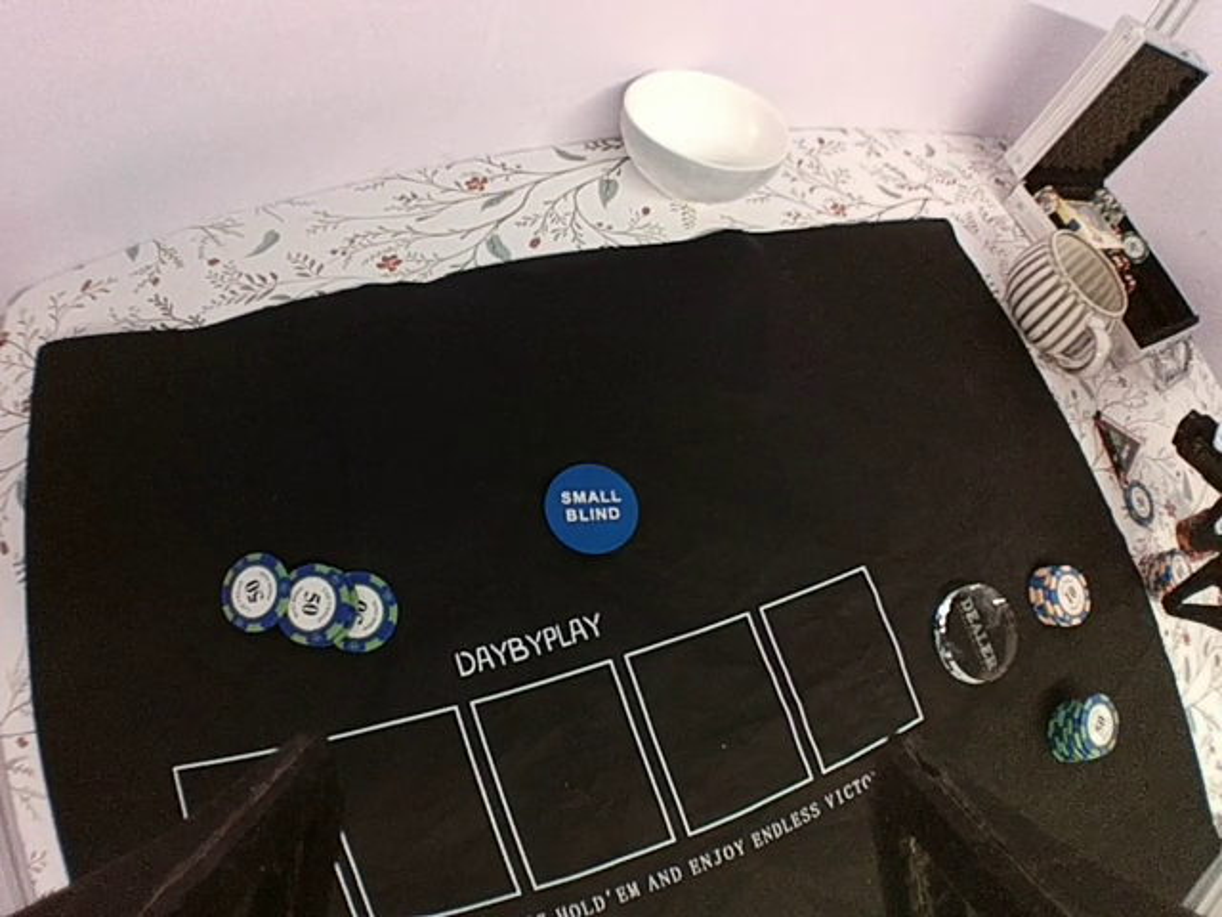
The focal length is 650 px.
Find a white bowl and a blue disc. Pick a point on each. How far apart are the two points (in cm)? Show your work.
White bowl: pixel (707, 142), depth ≈ 44.6 cm
Blue disc: pixel (592, 511), depth ≈ 33.3 cm
Difference in the image plane ≈ 27.3 cm
Depth difference = 44.6 - 33.3 = 11.3 cm
Total distance = √(difference in the image plane² + depth difference²) = √(27.3² + 11.3²) = 29.5 cm
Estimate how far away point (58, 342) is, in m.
0.318
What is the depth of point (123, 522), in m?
0.284
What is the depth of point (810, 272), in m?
0.436
